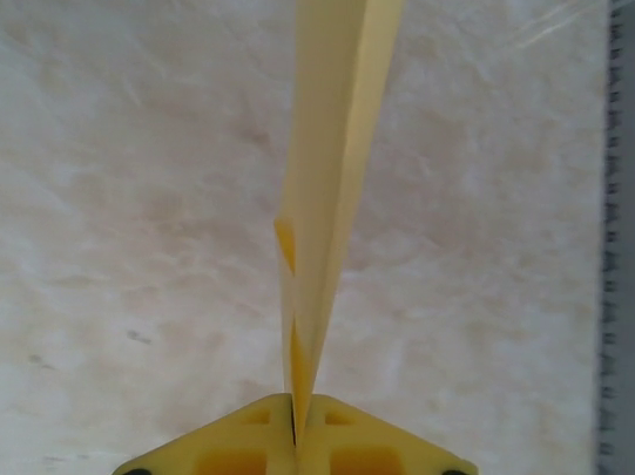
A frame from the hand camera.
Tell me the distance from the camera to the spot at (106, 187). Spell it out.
twenty-seven centimetres
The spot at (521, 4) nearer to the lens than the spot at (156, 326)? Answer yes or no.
no
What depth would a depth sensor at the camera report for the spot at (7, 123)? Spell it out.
twenty-five centimetres
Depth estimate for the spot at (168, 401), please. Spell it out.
twenty-seven centimetres
